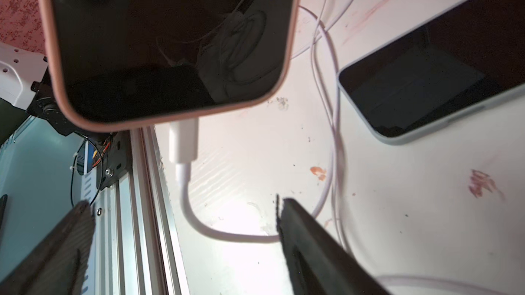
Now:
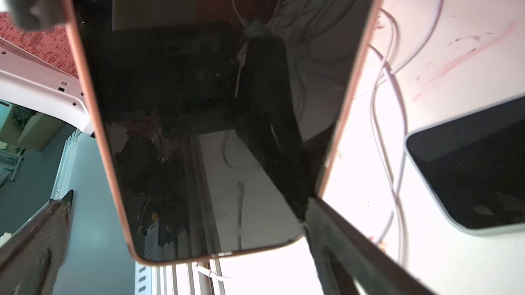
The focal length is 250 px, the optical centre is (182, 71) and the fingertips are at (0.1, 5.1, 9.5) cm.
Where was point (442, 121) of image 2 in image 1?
[367, 54]
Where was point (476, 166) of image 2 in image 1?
[393, 85]
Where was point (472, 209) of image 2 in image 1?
[392, 122]
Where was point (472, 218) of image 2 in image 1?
[393, 128]
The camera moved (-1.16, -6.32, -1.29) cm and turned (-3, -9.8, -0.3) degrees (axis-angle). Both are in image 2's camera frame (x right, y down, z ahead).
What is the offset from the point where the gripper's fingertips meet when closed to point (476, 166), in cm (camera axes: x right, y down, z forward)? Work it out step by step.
In image 1: (393, 85)
Lens distortion: small
With the camera's turn undone = (393, 85) rotated by (3, 9.8, 0.3) degrees = (479, 75)
Disparity in y = 75 − 166 = -91 px
Pixels from centre = 75 − 71 = 4 px
Depth = (focal length × move down − pixels from centre × move ahead) / disparity = (250 × (-6.32) − 4 × (-1.29)) / (-91) = (-1580 − (-5.16)) / (-91) = -1574.84 / (-91) = 17.3 cm
Right of the camera ≈ 20.4 cm
Down from the camera ≈ 6.1 cm
From the fingertips = (right, down, depth) − fingertips = (20.4, 6.1, 17.3) − (0.1, 5.1, 9.5) = (20.3, 1.0, 7.8) cm
Between the fingers? no
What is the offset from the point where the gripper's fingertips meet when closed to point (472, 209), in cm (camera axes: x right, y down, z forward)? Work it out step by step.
In image 1: (392, 122)
Lens distortion: small
With the camera's turn undone = (392, 122) rotated by (3, 9.8, 0.3) degrees = (475, 118)
Disparity in y = 118 − 209 = -91 px
Pixels from centre = 118 − 71 = 47 px
Depth = (focal length × move down − pixels from centre × move ahead) / disparity = (250 × (-6.32) − 47 × (-1.29)) / (-91) = (-1580 − (-60.63)) / (-91) = -1519.37 / (-91) = 16.7 cm
Right of the camera ≈ 19.4 cm
Down from the camera ≈ 8.6 cm
From the fingertips = (right, down, depth) − fingertips = (19.4, 8.6, 16.7) − (0.1, 5.1, 9.5) = (19.3, 3.5, 7.2) cm
Between the fingers? no
